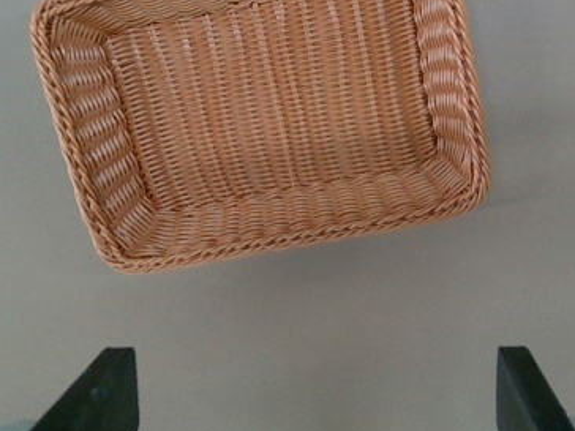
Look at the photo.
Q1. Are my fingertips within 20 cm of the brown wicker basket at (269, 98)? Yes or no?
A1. no

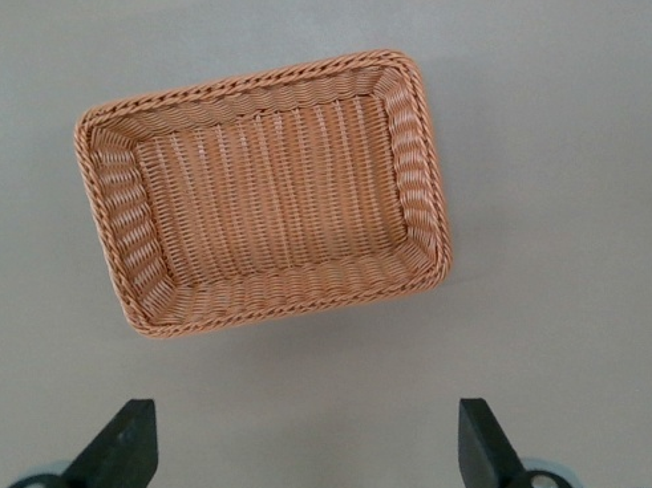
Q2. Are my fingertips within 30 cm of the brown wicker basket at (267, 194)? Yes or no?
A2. no

